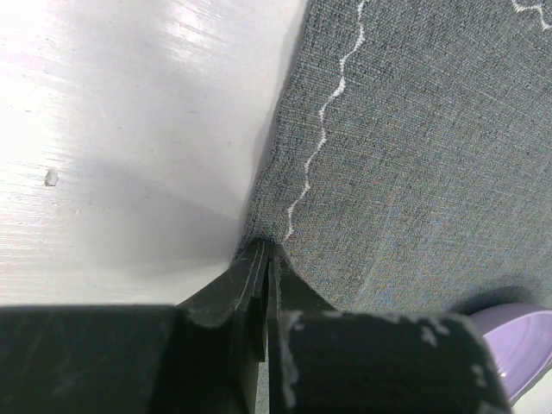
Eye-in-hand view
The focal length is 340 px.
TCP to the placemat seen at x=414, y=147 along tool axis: 3.6 cm
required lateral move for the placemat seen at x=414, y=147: right
